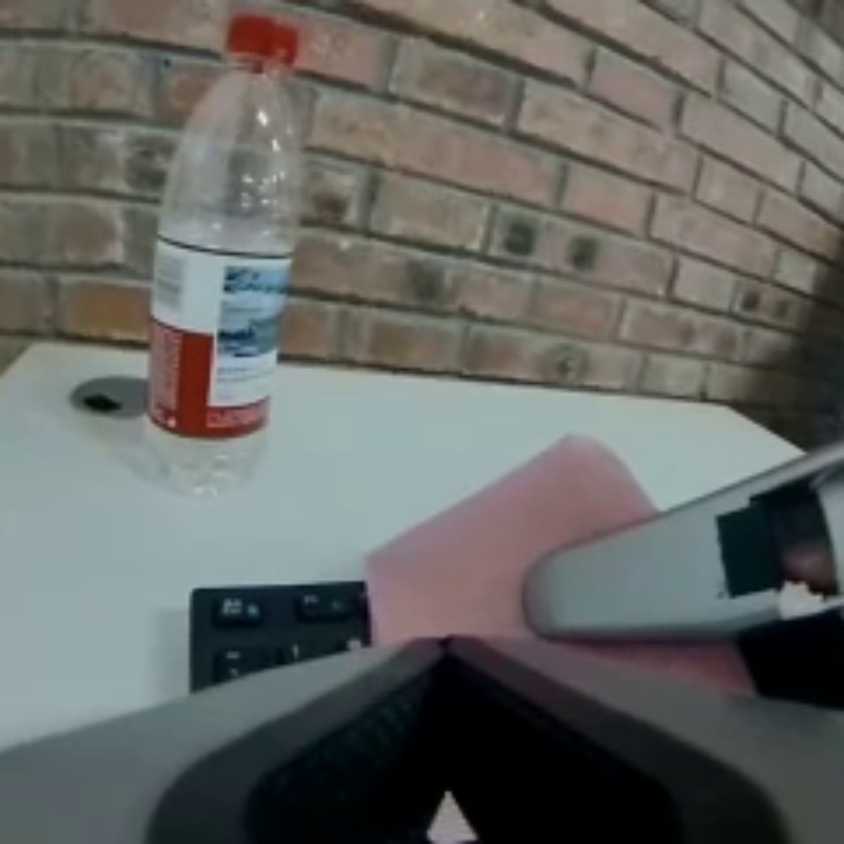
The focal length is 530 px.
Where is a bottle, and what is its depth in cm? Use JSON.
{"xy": [232, 180], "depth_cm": 21.2}
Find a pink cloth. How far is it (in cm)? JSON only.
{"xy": [453, 572], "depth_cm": 17.0}
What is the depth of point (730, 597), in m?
0.101
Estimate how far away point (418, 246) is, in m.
0.464
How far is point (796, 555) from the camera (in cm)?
9.9
